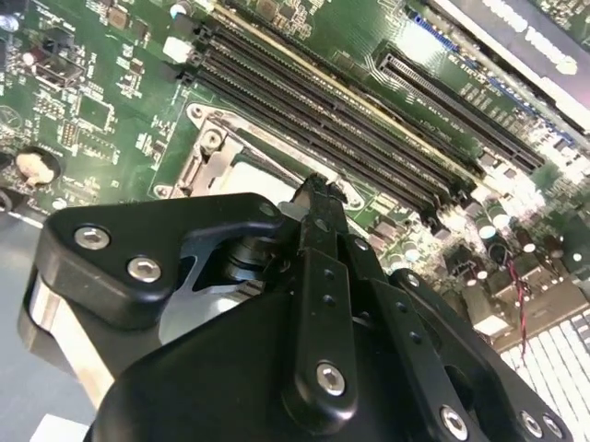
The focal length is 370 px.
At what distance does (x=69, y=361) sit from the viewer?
0.227 feet

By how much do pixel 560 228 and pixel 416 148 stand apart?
0.097 metres

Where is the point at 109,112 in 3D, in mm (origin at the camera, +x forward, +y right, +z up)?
(181, -92, 53)

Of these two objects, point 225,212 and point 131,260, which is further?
point 225,212

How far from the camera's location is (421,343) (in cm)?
8.1

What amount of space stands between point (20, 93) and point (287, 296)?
182mm

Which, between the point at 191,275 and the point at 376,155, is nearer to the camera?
the point at 191,275

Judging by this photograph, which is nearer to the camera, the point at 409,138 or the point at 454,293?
the point at 409,138

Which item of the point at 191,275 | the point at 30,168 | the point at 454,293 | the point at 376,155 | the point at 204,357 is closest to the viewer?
the point at 204,357

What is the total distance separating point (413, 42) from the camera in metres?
0.147

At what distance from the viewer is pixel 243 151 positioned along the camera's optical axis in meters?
0.182

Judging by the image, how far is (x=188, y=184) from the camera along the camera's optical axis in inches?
7.72

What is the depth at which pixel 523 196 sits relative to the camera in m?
0.186

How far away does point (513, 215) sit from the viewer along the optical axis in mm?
193

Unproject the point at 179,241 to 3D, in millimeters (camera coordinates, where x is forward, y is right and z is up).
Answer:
(81, -25, -5)

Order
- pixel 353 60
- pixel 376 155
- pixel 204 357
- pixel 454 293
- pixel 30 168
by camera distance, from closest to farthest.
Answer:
pixel 204 357
pixel 353 60
pixel 376 155
pixel 30 168
pixel 454 293

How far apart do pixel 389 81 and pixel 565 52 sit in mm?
80

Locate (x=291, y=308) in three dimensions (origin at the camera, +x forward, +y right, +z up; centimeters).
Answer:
(8.2, 0.0, -2.0)

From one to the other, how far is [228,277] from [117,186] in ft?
0.451

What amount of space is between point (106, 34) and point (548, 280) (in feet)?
0.829

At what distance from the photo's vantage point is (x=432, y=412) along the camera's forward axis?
0.208 feet

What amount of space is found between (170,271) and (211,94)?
0.120m

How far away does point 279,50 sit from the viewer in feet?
0.501
